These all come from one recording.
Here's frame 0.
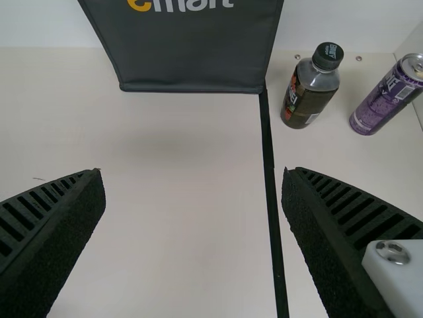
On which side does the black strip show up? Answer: right
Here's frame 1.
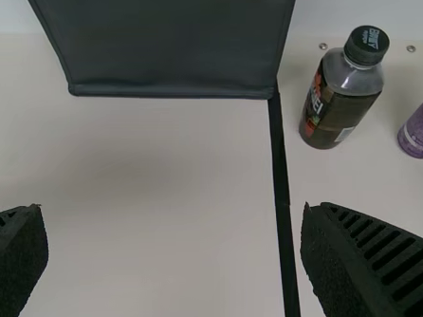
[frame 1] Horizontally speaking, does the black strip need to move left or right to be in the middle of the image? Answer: left
